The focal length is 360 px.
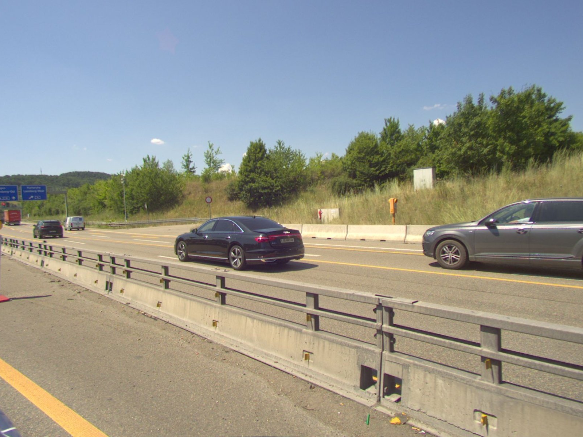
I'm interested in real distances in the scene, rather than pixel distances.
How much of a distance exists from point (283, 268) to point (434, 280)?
11.0 ft

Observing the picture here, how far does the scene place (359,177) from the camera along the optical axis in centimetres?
4264

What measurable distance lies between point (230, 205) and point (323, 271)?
45.8 metres

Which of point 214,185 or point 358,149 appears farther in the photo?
point 214,185

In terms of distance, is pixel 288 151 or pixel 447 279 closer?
pixel 447 279

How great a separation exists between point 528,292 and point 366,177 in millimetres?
35718

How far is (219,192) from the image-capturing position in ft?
189

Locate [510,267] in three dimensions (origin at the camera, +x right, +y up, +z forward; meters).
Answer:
(4.95, -1.09, 8.62)

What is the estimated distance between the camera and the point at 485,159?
80.6 feet

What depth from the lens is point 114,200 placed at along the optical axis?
65.5m

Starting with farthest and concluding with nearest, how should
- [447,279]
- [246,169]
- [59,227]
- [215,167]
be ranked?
1. [215,167]
2. [246,169]
3. [59,227]
4. [447,279]

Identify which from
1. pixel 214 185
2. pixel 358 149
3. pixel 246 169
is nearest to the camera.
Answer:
pixel 358 149

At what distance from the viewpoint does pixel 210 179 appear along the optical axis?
63302 mm

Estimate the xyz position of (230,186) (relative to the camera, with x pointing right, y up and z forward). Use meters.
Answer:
(-9.44, 4.78, 55.00)

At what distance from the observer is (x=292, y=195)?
49162mm

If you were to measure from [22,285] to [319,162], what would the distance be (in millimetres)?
42829

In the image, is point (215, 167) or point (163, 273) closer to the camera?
point (163, 273)

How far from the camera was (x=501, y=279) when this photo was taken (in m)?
7.77

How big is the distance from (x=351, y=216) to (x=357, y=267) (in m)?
12.0

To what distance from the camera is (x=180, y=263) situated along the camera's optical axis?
1140 cm

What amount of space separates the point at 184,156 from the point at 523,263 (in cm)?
7097

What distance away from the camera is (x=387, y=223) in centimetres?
2126

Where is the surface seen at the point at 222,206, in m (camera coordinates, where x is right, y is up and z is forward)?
(-10.33, 1.75, 54.03)
